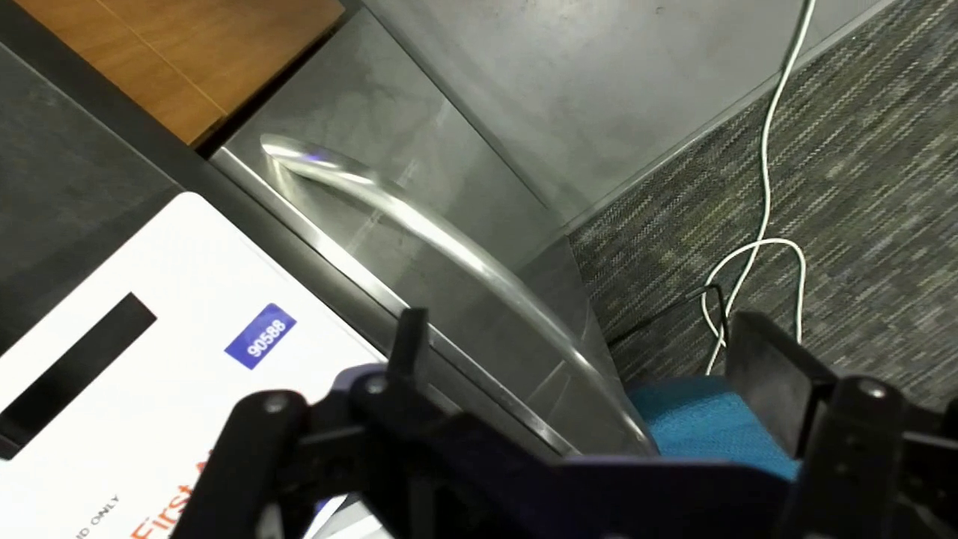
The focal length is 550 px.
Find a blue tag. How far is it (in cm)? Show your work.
Location: (260, 336)
Edges: (237, 361), (284, 311)
Size in the image = sqrt((284 - 237)^2 + (361 - 311)^2) = 69 px
True size ≈ 3.7 cm
Depth = focal length * true size / size in the image = 550 * 3.7 / 69 = 29.5 cm
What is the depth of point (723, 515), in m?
0.083
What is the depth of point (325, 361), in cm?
33.0
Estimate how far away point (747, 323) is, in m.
0.150
